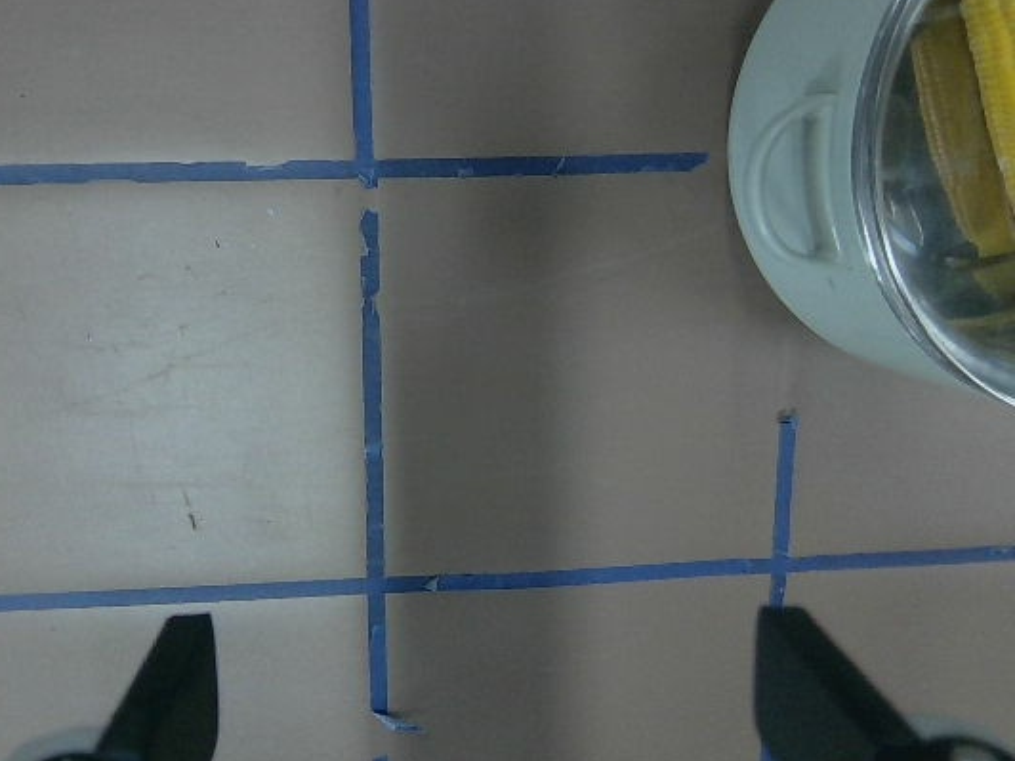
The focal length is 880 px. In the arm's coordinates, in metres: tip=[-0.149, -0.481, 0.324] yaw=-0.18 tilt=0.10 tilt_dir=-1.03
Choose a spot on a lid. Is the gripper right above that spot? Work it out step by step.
Lid: at (935, 128)
Spot straight below the gripper: (394, 313)
Error right in the image ≈ 0.278 m
Error up in the image ≈ 0.096 m
Image right, in the arm's axes = (cos(yaw), sin(yaw)) = (cos(-0.18), sin(-0.18)) = (0.984, -0.179)
Image up, in the arm's axes = (-sin(yaw), cos(yaw)) = (0.179, 0.984)
Move = error right * image right + error up * image up = 0.278 * (0.984, -0.179) + 0.096 * (0.179, 0.984) = (0.291, 0.045) m
Target = tip + move = (-0.149, -0.481) + (0.291, 0.045) = (0.142, -0.436) m
Length of the move = sqrt(0.291^2 + 0.045^2) = 0.294 m
Lined up (within 0.02 m)? 0.294 >= 0.02, so no
